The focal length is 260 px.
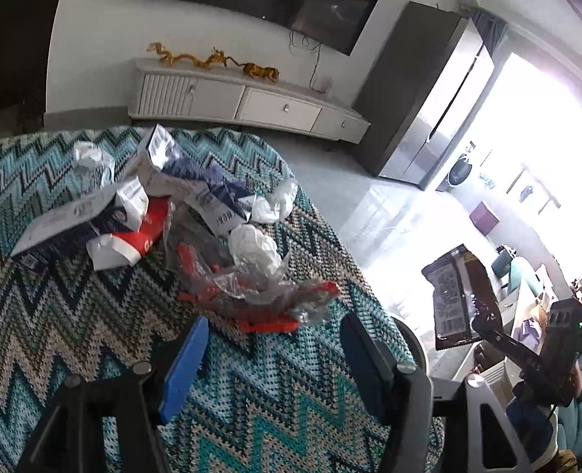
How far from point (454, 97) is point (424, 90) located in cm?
45.9

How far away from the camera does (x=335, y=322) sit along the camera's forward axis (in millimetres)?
251

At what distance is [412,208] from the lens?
2.060 meters

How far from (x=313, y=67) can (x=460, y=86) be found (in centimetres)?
133.6

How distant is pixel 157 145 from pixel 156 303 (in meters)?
0.135

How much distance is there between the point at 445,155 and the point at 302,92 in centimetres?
179.3

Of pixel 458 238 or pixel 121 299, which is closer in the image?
pixel 121 299

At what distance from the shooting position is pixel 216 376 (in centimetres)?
16.7

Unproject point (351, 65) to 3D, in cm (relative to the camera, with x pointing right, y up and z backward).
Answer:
(54.4, 146.5, -179.6)

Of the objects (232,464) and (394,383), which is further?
(232,464)

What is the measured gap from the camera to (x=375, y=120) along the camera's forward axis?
1993 millimetres

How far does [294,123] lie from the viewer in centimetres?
168.5

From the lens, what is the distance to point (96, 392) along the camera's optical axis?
5.3cm

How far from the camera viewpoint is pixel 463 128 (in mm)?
2114

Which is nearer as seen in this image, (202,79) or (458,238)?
(202,79)

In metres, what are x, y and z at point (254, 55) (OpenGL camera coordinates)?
(-0.215, 1.217, -1.383)

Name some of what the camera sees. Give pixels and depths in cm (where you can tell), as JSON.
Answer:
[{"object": "zigzag cloth", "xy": [49, 324]}, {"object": "white TV cabinet", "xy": [244, 103], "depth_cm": 139.3}, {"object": "fridge", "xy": [424, 95], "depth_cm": 158.6}]

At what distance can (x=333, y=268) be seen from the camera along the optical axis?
306mm
